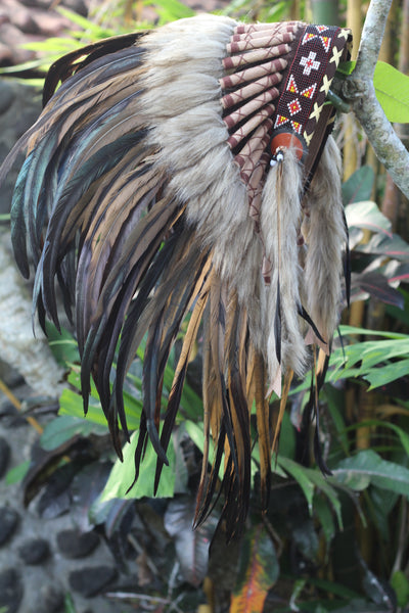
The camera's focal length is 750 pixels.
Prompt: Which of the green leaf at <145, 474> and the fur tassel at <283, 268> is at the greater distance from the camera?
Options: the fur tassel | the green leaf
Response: the green leaf

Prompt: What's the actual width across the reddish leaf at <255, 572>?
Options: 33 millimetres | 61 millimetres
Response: 61 millimetres

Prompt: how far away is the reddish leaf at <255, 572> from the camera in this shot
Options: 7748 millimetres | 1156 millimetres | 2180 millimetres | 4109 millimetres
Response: 1156 millimetres

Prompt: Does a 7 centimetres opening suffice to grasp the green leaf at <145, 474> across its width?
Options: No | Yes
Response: No

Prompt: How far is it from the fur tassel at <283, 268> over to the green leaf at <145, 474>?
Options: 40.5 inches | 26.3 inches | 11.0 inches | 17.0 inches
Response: 17.0 inches

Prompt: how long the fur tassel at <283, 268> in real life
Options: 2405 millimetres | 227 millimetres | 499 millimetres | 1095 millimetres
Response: 227 millimetres

